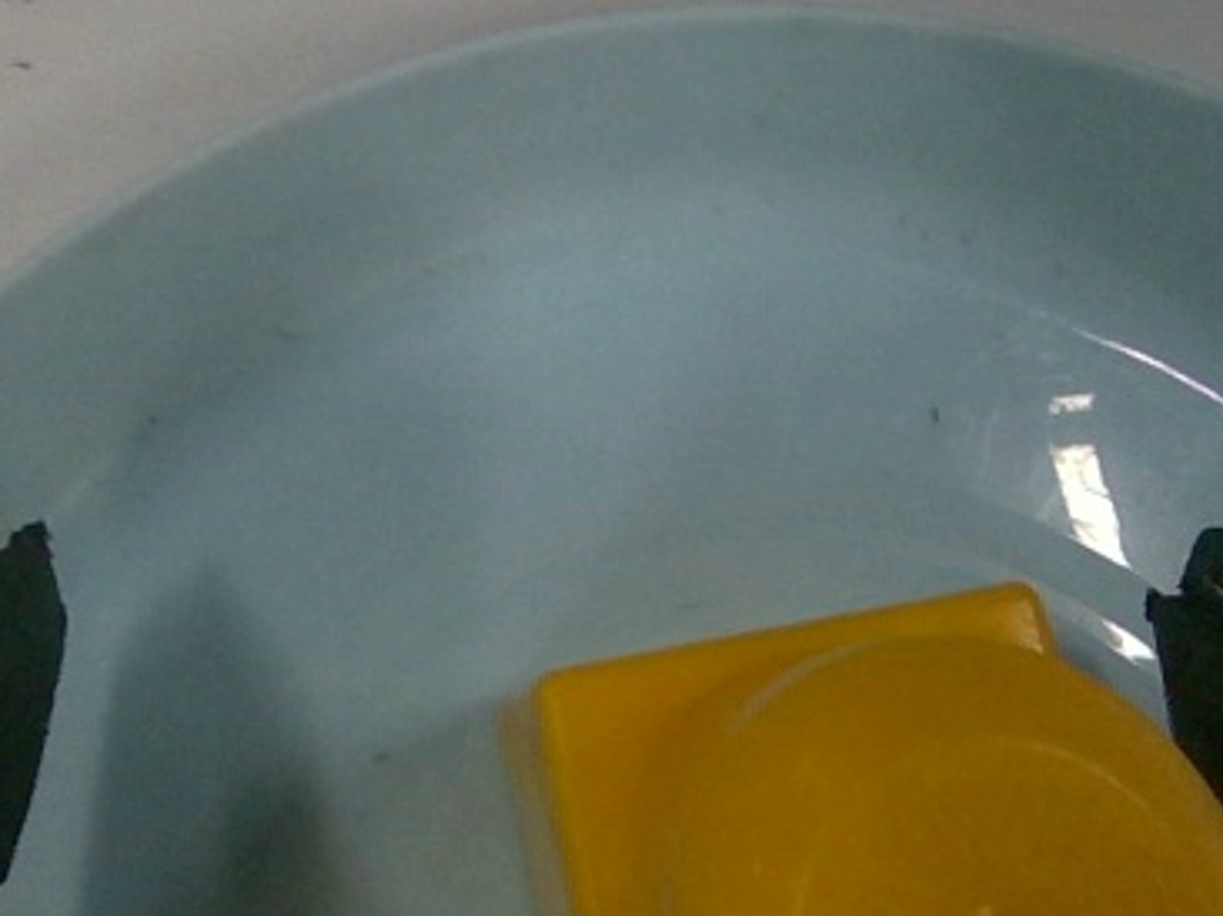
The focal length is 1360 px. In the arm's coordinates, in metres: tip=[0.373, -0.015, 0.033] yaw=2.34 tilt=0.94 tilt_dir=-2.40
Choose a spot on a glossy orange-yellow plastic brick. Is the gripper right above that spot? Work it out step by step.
Glossy orange-yellow plastic brick: at (893, 850)
Going straight down, the gripper lands at: (584, 635)
Error right in the picture ≈ 0.012 m
Error up in the picture ≈ -0.018 m
Picture right, in the arm's axes = (cos(yaw), sin(yaw)) = (cos(2.34), sin(2.34)) = (-0.696, 0.718)
Picture up, in the arm's axes = (-sin(yaw), cos(yaw)) = (-0.718, -0.696)
Move = error right × picture right + error up × picture up = 0.012 × (-0.696, 0.718) + (-0.018) × (-0.718, -0.696) = (0.005, 0.021) m
Target = tip + move = (0.373, -0.015) + (0.005, 0.021) = (0.378, 0.006) m
Distance to move = √(0.005² + 0.021²) = 0.022 m
Lined up (within 0.02 m)? 0.022 ≥ 0.02, so no
